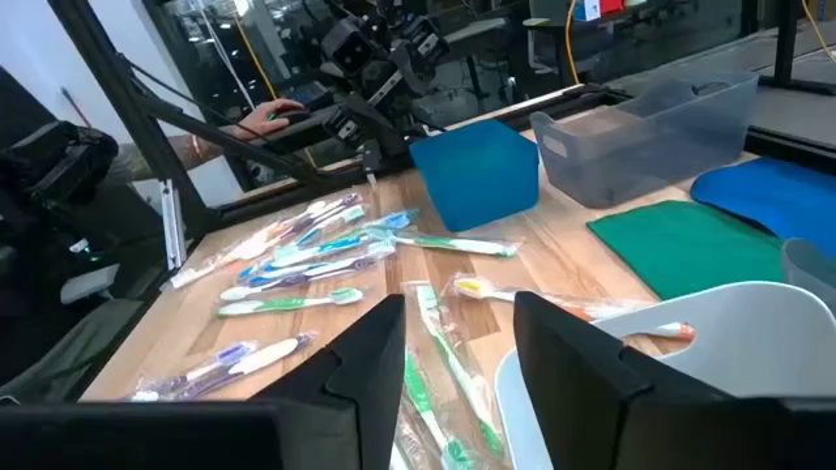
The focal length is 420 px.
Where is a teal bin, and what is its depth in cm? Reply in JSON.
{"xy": [477, 162], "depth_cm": 45.0}
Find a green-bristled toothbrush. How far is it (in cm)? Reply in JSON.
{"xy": [451, 452], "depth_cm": 24.2}
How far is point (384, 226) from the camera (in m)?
0.54
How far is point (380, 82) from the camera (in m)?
0.52
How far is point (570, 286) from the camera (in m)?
0.34
